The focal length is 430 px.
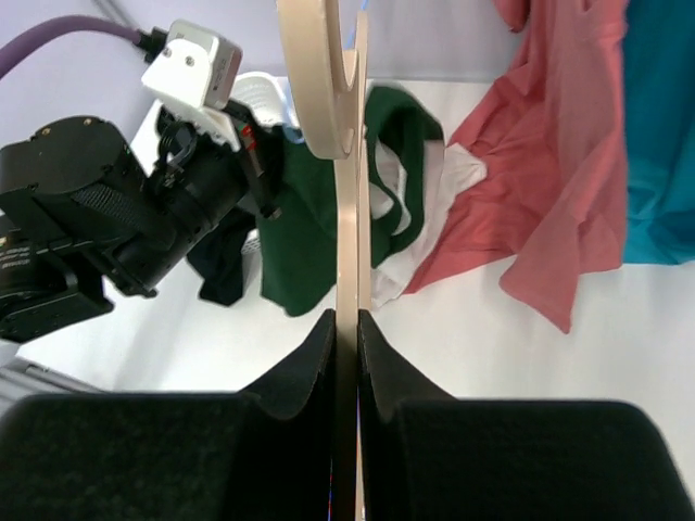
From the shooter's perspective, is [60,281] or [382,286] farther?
[382,286]

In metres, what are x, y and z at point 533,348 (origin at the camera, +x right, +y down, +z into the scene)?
(0.246, 0.117, 0.575)

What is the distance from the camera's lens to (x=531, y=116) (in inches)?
26.45

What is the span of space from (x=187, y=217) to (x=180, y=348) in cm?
47.7

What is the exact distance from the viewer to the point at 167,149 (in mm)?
316

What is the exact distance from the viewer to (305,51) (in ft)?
0.26

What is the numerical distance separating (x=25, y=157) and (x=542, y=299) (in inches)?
17.20

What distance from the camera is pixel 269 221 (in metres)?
0.39

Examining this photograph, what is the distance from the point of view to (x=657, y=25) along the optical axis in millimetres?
457

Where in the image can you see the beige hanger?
[345, 197]

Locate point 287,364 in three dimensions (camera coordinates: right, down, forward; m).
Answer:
(-0.014, 0.022, 0.093)

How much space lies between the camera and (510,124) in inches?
27.46

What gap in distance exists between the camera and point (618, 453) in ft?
0.10

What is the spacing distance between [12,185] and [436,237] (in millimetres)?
513

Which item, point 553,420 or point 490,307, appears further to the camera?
point 490,307

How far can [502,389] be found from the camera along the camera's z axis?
566mm

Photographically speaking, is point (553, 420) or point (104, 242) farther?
point (104, 242)

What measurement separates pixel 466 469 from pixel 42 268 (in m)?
0.31

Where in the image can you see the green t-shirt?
(310, 228)
